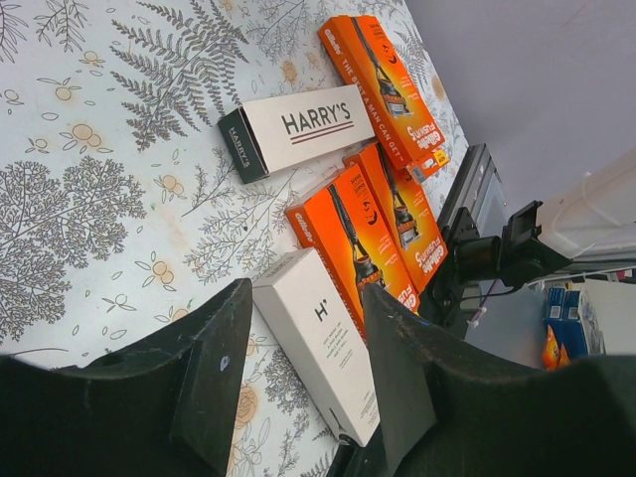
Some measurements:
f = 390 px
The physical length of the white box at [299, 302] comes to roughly 17.0 cm.
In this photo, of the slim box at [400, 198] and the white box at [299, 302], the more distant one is the slim box.
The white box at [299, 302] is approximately 6.2 cm in width.
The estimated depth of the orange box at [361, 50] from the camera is 42.4 cm.
